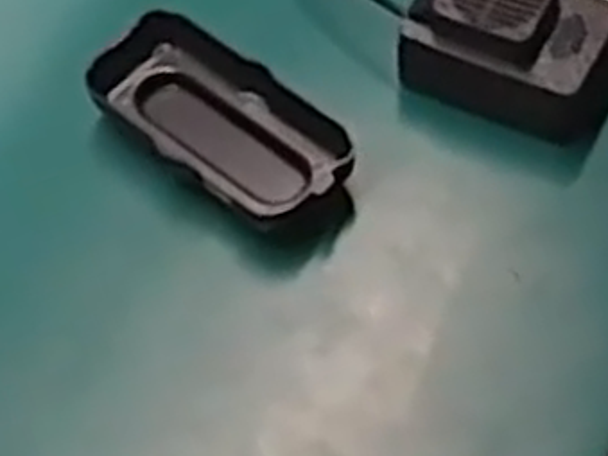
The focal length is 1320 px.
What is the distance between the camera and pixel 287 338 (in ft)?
1.607

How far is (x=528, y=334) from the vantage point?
48.0 centimetres

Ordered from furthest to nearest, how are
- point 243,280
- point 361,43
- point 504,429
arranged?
point 361,43
point 243,280
point 504,429

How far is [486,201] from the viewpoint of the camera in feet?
1.691

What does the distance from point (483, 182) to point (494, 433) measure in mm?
109

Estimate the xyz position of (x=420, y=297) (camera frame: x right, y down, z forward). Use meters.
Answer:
(0.044, 0.026, 0.496)

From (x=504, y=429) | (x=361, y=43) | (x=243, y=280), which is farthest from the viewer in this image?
(x=361, y=43)

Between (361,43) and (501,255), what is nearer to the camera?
(501,255)

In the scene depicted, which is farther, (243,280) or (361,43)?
(361,43)

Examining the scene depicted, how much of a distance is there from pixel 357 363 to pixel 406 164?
0.303 ft

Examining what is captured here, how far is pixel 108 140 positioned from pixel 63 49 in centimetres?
4.7

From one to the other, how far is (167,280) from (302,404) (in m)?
0.074

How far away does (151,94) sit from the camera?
0.534 m

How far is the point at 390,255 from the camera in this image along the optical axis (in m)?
0.508

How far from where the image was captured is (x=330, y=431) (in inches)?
18.37

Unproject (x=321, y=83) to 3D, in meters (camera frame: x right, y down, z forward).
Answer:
(0.008, -0.060, 0.553)

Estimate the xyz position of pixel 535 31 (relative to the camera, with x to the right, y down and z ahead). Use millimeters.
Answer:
(88, -75, 499)

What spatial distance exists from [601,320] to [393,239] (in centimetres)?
8.6

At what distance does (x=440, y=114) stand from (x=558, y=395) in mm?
136

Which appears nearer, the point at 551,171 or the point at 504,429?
the point at 504,429

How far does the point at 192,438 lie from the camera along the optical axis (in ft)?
1.557

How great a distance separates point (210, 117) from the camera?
0.530 m

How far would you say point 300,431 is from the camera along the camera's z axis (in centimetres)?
46.9
